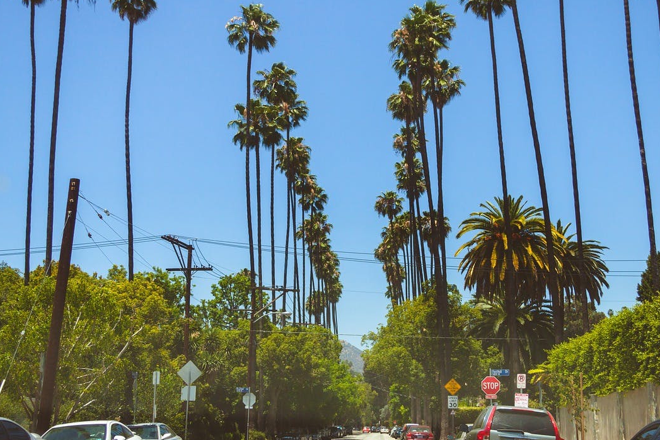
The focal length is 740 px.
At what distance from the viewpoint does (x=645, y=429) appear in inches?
278

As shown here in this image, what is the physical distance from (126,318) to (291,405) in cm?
3190

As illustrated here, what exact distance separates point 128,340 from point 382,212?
4503cm

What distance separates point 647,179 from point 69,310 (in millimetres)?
25877

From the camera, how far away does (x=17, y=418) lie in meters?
32.7

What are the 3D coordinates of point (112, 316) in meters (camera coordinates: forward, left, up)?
(29.97, 8.75, -3.90)

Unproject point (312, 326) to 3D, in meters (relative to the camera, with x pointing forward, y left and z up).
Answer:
(67.86, 1.62, -9.84)

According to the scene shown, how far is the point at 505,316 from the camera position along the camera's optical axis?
190 feet

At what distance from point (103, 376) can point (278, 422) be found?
3560cm

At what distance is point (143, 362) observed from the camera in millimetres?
39197

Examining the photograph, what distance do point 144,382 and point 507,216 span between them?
21.7 metres

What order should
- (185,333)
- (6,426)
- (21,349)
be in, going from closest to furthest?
(6,426) < (21,349) < (185,333)

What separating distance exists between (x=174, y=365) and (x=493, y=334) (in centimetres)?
2757

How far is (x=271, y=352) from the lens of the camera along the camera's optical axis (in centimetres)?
5647

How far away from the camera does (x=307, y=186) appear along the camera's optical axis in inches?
2921

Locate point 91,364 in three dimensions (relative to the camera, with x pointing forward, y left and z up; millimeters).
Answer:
(33904, 10882, -6570)

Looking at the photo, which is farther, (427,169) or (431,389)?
(431,389)

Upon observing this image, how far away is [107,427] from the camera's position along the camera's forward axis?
1762cm

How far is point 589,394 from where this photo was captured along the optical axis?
89.8 ft

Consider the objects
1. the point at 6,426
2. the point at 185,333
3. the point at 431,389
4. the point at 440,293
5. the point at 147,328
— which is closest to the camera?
the point at 6,426

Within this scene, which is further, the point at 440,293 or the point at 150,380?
the point at 440,293

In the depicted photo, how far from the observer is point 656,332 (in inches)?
732
